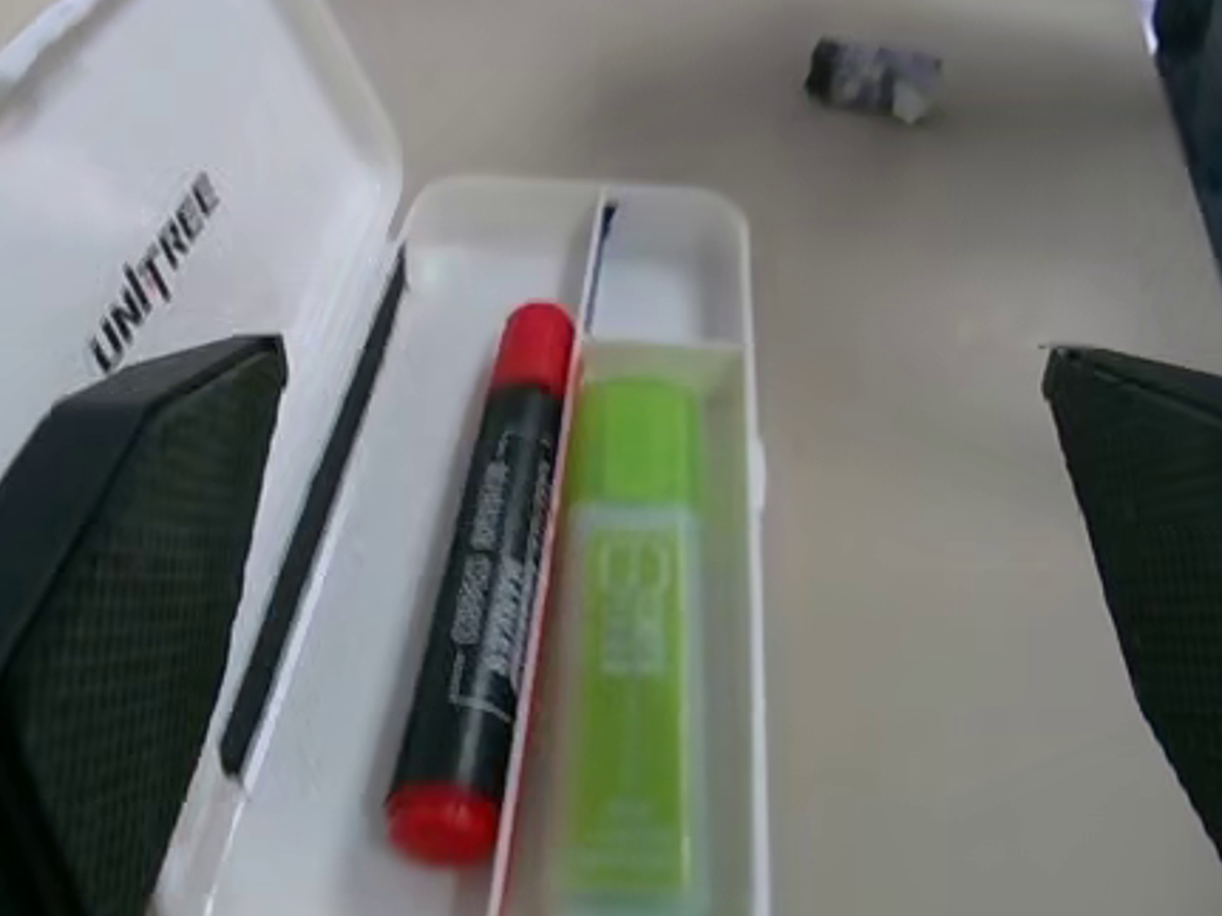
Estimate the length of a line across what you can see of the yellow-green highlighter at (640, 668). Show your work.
Actual span ≈ 2.3 cm
Opposite edges: (568, 665), (701, 671)
Apparent span = sqrt((701 - 568)^2 + (671 - 665)^2) = 133 px
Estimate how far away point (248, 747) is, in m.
0.194
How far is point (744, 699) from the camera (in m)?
0.194
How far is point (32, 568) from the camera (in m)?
0.061
